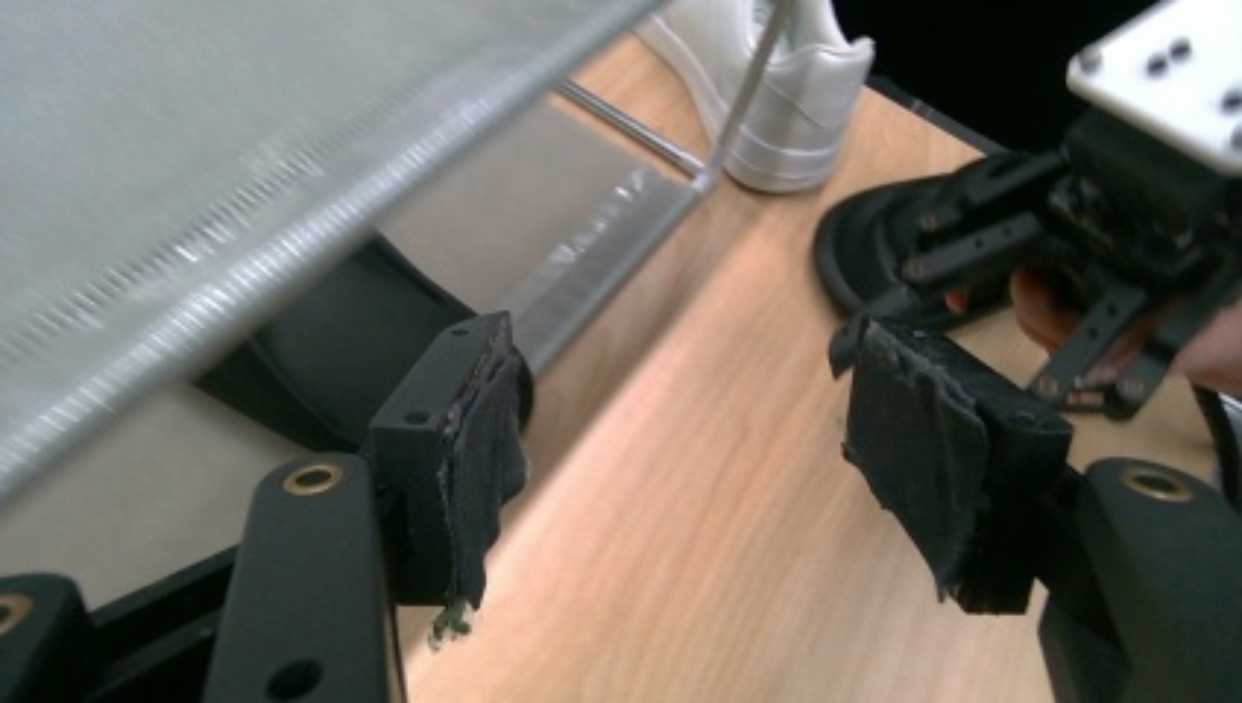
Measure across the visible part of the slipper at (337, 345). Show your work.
True span ≈ 9.8 cm
Edges: (267, 427), (409, 263)
Span in the image = √((409 - 267)² + (427 - 263)²) = 217 px
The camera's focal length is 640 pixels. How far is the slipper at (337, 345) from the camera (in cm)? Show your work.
Depth = focal length × true span / span in the image = 640 × 9.8 / 217 = 28.9 cm
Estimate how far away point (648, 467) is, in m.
0.326
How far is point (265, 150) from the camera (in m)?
0.143
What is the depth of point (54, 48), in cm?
14.4
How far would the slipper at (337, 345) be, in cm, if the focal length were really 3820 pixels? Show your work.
Depth = focal length × true span / span in the image = 3820 × 9.8 / 217 = 172.5 cm
